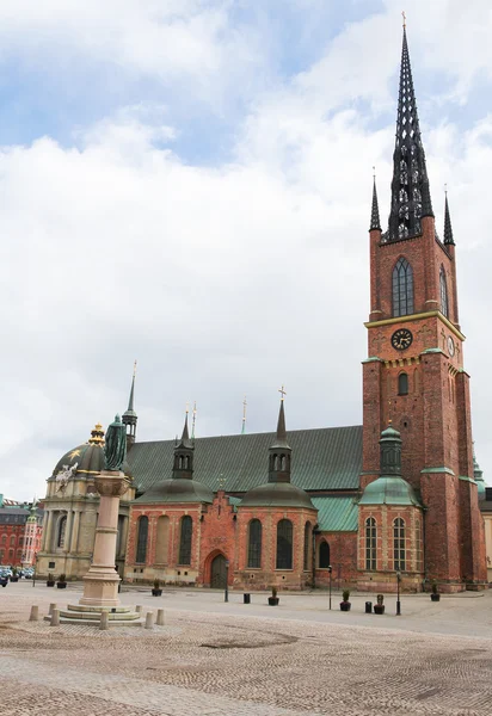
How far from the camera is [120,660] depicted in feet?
54.2

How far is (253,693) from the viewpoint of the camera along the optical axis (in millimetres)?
13031

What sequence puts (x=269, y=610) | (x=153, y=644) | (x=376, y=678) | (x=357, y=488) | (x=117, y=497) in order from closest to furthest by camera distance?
(x=376, y=678) < (x=153, y=644) < (x=117, y=497) < (x=269, y=610) < (x=357, y=488)

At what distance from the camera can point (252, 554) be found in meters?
62.7

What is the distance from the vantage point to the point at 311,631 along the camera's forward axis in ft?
85.4

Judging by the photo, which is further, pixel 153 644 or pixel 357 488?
pixel 357 488

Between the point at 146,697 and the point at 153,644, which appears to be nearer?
the point at 146,697

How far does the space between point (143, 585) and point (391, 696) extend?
190ft

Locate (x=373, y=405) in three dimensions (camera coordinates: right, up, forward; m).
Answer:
(12.46, -4.62, 67.62)

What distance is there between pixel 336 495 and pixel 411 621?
1450 inches

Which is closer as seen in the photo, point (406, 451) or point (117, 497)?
point (117, 497)

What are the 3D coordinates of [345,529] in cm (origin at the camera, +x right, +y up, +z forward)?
(910, -1564, 6303)

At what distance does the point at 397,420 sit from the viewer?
66.6m

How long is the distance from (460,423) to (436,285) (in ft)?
45.6

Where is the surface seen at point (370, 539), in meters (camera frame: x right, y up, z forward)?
(10.77, -15.71, 59.56)

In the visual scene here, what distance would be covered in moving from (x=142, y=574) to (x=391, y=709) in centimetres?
6033

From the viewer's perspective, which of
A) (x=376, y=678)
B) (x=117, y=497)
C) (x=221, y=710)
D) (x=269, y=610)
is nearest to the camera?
(x=221, y=710)

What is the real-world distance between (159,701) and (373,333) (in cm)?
6136

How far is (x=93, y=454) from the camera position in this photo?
7919 cm

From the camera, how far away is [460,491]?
2594 inches

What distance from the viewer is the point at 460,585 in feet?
200

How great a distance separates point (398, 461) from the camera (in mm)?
63281

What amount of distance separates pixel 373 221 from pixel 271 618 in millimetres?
53211
